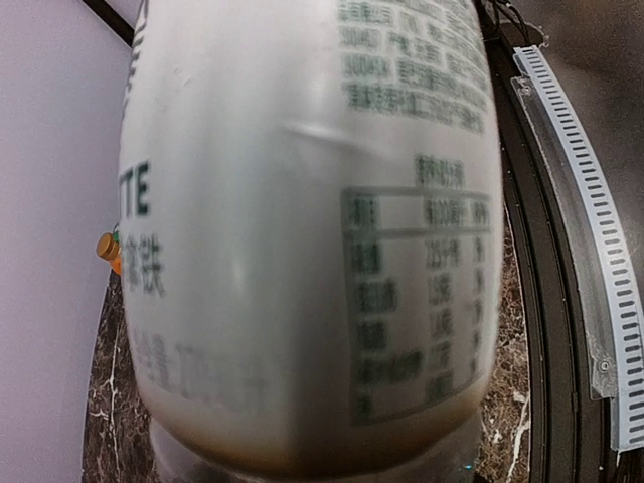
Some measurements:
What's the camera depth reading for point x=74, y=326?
55.5 cm
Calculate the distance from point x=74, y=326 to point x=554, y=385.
75.8 cm
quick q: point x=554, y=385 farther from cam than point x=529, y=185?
no
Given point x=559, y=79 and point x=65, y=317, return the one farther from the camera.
point x=65, y=317
